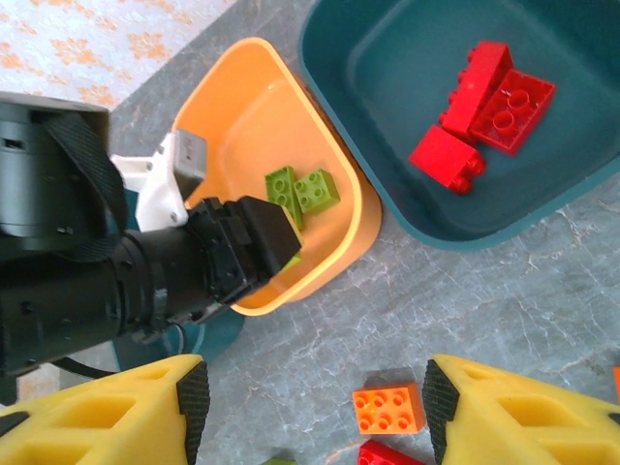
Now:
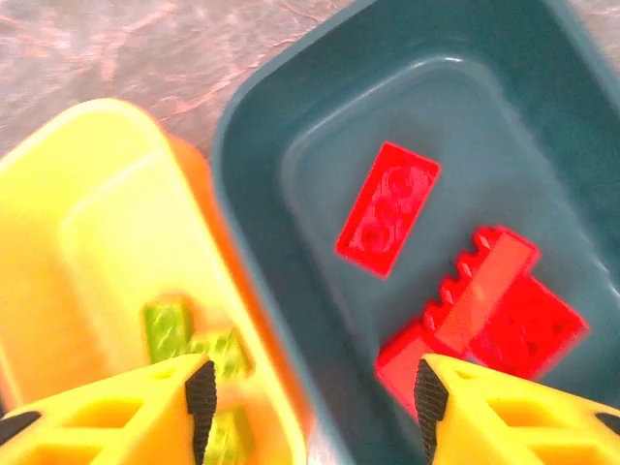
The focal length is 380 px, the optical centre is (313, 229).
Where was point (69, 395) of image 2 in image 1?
on the gripper
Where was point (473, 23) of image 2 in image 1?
out of view
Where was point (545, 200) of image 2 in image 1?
[525, 29]
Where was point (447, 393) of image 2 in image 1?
on the gripper
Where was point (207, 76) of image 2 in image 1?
hidden
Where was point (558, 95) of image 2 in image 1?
out of view
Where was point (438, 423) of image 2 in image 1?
on the gripper
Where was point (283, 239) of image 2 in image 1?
[346, 103]
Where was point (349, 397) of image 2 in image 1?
[391, 178]
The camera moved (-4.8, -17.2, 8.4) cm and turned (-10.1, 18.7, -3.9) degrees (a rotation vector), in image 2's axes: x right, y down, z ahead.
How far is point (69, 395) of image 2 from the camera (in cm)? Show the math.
In image 1: it moves with the camera, so can't triangulate
Estimated depth ≈ 6.9 cm
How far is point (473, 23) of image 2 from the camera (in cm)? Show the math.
In image 1: out of view, so can't triangulate
Estimated depth ≈ 18.1 cm
